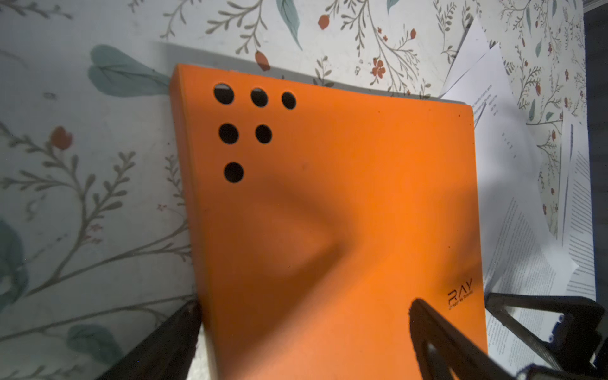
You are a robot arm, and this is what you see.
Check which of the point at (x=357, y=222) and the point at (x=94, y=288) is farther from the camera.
The point at (x=357, y=222)
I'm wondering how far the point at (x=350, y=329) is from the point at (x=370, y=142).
Around 10.4 centimeters
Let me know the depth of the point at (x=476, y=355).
Around 6.4 centimeters
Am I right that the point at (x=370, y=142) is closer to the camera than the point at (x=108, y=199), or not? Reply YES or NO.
NO
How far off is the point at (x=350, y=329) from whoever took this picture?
Around 12.3 centimeters
